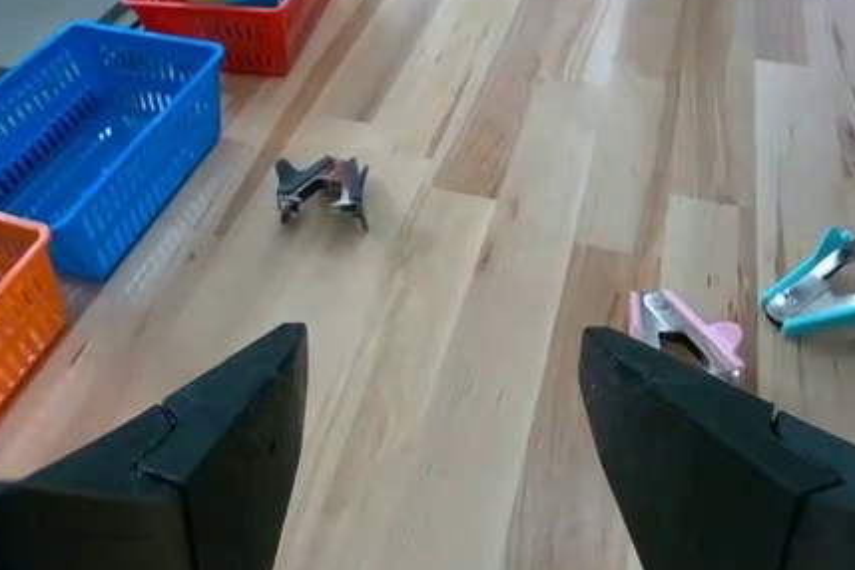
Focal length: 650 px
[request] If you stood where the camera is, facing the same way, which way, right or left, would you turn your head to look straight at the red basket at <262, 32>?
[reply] left
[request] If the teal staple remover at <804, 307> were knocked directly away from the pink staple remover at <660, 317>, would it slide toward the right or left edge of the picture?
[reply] right
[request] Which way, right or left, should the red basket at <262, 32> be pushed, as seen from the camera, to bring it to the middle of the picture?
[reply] right
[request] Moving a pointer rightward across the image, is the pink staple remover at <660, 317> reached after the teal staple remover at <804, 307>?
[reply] no
